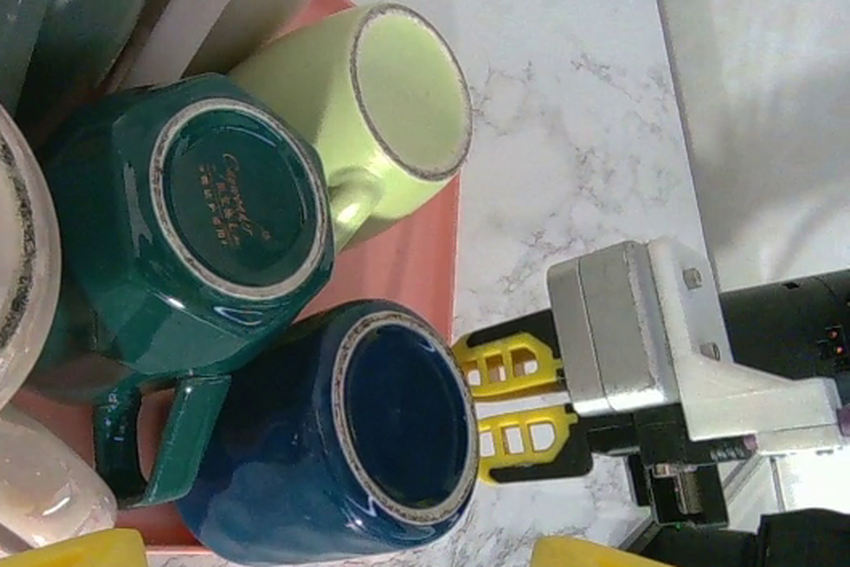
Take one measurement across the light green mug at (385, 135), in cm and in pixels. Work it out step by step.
True span ≈ 6.5 cm
Edge pixels: (315, 23), (426, 202)
Span in pixels = sqrt((426 - 315)^2 + (202 - 23)^2) = 211 px
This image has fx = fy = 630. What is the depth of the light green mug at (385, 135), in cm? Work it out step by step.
Distance = focal length * true span / span in pixels = 630 * 6.5 / 211 = 19.4 cm
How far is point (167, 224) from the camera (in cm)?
13.2
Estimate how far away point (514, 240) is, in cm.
41.5
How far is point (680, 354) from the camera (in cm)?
14.8
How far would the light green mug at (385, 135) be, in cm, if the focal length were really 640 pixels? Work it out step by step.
Distance = focal length * true span / span in pixels = 640 * 6.5 / 211 = 19.7 cm
